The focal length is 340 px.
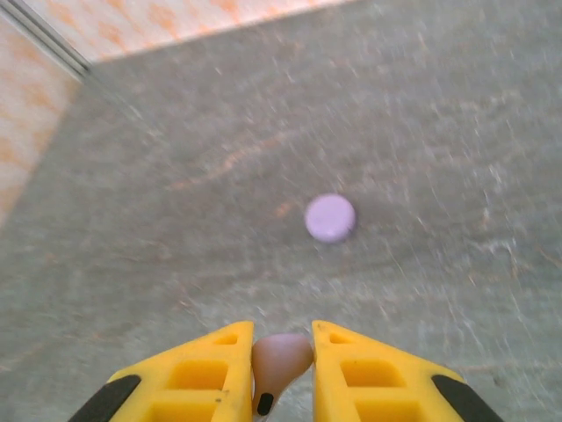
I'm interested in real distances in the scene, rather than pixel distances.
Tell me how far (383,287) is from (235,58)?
1.391 ft

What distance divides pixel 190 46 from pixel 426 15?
0.400 metres

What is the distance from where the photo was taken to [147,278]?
0.413 m

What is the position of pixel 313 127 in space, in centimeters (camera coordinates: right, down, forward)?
(3.5, -9.8, 41.5)

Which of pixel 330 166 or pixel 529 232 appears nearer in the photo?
pixel 529 232

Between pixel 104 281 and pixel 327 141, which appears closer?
pixel 327 141

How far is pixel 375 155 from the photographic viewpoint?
0.364 metres

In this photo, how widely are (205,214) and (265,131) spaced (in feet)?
0.427

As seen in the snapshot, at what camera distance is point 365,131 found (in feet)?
1.254

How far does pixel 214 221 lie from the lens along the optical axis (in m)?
0.410

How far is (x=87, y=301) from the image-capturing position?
43.5cm

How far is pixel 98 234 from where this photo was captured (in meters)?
0.485

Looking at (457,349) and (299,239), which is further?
(299,239)

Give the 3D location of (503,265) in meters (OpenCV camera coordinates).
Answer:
(0.175, 0.046, 0.273)

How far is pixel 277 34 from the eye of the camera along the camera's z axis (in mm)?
527

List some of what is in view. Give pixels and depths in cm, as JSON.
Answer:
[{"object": "small mauve earbud", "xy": [281, 355], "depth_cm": 8.5}, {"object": "closed lavender disc case", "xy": [330, 217], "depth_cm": 33.0}]

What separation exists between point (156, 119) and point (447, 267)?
0.478m

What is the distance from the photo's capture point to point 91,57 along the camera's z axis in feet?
2.530
